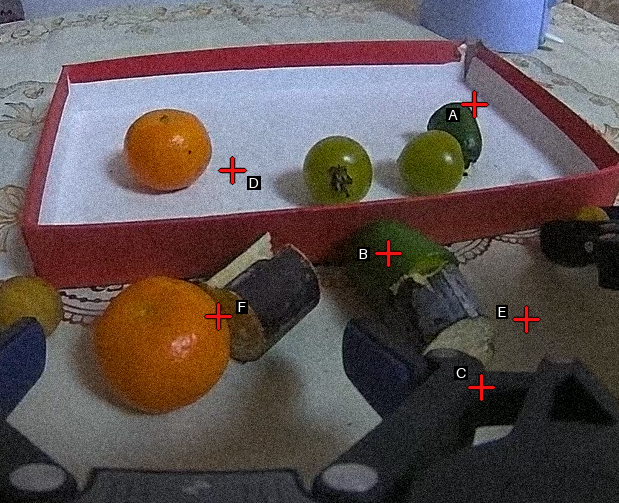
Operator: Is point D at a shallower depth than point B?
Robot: No.
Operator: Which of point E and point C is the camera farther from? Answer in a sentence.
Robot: Point E is further.
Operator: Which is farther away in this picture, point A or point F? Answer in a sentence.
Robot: Point A is farther.
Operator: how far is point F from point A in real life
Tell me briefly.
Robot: Approximately 29.1 centimeters.
